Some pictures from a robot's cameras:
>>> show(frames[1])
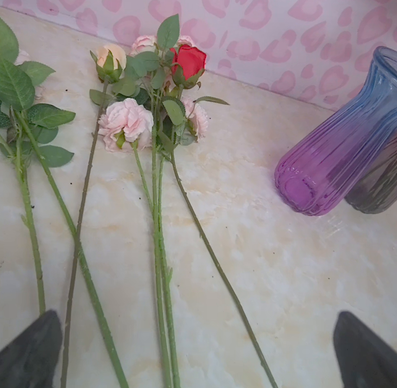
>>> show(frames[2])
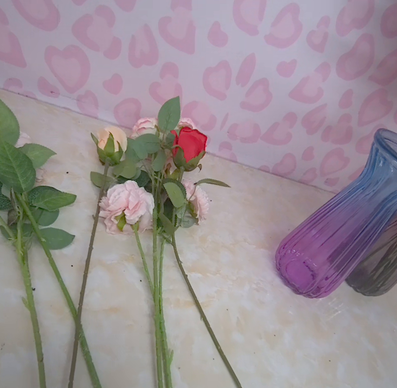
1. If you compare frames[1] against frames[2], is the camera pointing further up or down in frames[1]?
down
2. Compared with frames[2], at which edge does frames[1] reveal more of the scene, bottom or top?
bottom
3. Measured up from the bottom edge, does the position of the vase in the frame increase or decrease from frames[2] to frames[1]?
increase
